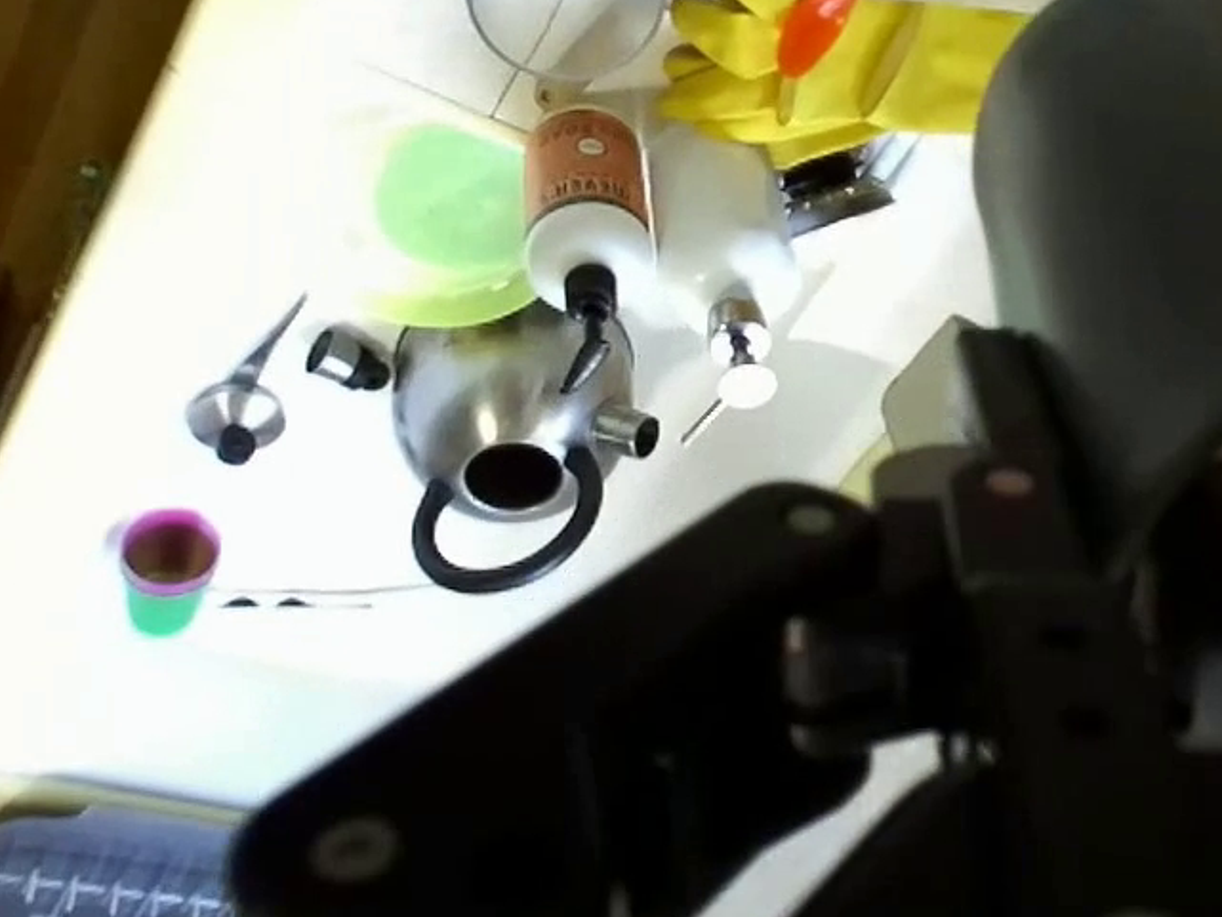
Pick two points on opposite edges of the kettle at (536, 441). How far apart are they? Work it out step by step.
Physical span ≈ 18.1 cm
Endpoints: (413, 469), (649, 417)
Apparent span = sqrt((649 - 413)^2 + (469 - 417)^2) = 242 px
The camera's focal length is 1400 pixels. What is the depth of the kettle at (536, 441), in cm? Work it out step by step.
Distance from the camera = focal length * physical span / apparent span = 1400 * 18.1 / 242 = 104.7 cm
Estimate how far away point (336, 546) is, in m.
1.218
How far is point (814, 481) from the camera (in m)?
1.064
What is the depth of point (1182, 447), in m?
0.129
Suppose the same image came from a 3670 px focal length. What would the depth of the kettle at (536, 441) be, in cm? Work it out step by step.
Distance from the camera = focal length * physical span / apparent span = 3670 * 18.1 / 242 = 274.5 cm
